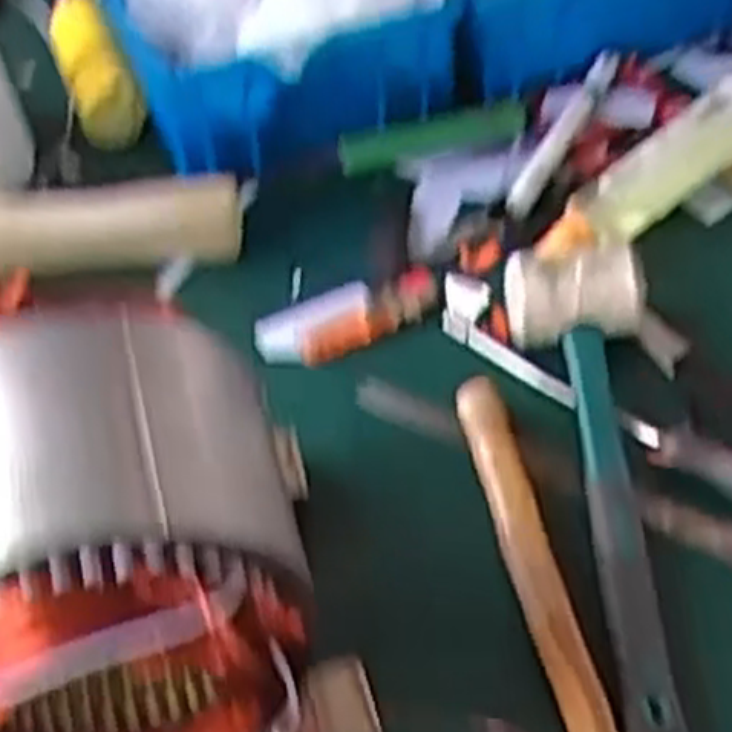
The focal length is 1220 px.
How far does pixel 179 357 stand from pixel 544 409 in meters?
0.252

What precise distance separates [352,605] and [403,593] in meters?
0.029

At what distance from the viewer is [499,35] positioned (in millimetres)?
750

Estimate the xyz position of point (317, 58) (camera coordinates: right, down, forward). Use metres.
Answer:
(-0.027, -0.171, 0.706)

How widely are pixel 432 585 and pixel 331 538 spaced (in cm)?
5.5

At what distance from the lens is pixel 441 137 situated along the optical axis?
797 millimetres

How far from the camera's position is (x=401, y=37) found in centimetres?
71.6

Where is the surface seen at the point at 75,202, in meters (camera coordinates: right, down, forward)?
(-0.170, -0.095, 0.727)

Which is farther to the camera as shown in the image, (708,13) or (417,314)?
(708,13)

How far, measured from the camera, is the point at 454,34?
2.383 feet

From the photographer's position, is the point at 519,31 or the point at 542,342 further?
the point at 519,31

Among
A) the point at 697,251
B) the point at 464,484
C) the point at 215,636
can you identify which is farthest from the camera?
the point at 697,251

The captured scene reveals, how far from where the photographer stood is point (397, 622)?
567 mm

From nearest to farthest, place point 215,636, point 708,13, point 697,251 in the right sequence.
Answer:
point 215,636
point 697,251
point 708,13

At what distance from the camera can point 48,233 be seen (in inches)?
28.40

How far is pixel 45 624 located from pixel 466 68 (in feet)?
1.570

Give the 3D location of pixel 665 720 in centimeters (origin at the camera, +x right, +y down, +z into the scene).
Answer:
(13.2, 15.6, 52.9)

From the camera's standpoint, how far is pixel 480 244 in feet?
2.458

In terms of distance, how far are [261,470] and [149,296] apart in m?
0.302

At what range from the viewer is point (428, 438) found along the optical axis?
25.58 inches

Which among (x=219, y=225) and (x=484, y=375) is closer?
(x=484, y=375)

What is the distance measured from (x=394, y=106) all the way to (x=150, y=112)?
0.487 feet

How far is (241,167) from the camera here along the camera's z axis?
801 millimetres
